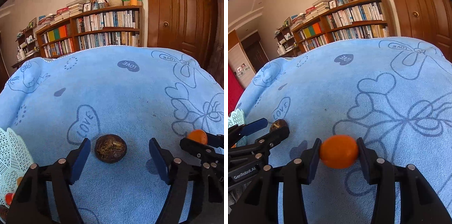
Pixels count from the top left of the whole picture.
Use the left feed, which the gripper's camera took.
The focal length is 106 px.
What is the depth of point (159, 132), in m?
0.159
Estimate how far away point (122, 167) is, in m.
0.127
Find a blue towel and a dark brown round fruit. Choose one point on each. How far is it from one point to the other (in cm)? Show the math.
Blue towel: at (120, 96), depth: about 21.2 cm
Dark brown round fruit: at (110, 147), depth: about 12.3 cm
Gap across the image: about 7.7 cm
Depth gap = 21.2 - 12.3 = 8.9 cm
Straight-line distance = sqrt(gap across the image^2 + depth gap^2) = sqrt(7.7^2 + 8.9^2) = 11.8 cm
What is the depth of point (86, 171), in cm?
12.1
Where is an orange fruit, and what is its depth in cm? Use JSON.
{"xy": [197, 136], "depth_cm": 12.1}
